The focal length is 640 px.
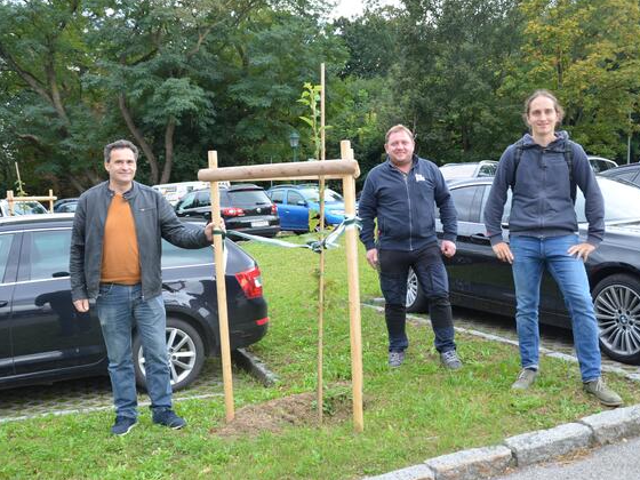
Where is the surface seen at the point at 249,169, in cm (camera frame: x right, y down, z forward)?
(-45, -45, 404)

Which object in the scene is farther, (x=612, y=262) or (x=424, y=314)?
(x=424, y=314)

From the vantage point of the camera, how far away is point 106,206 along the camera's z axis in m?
4.05

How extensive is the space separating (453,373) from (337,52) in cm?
3229

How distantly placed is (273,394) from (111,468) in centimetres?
153

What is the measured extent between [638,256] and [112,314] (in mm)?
4067

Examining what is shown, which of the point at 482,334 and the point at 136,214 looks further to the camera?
the point at 482,334

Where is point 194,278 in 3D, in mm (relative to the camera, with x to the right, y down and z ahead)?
(-1091, 334, 5544)

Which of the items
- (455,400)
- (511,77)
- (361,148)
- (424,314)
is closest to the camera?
(455,400)

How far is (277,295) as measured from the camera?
29.8 ft

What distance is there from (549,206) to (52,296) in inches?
151

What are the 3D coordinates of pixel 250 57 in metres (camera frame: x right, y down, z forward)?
(-3.59, -9.45, 33.03)

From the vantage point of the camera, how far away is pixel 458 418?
4107 millimetres

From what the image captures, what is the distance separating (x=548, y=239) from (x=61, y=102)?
1428 inches

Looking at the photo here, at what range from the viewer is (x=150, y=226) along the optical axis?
412 centimetres

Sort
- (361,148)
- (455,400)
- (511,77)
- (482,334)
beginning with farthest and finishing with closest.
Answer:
(361,148) → (511,77) → (482,334) → (455,400)

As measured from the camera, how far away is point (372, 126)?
131 feet

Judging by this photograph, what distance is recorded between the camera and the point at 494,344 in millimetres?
5913

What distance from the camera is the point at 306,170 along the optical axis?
12.6ft

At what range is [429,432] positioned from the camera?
3935 mm

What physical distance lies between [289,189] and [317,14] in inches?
734

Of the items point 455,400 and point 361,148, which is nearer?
point 455,400

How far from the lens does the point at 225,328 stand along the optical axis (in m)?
4.26
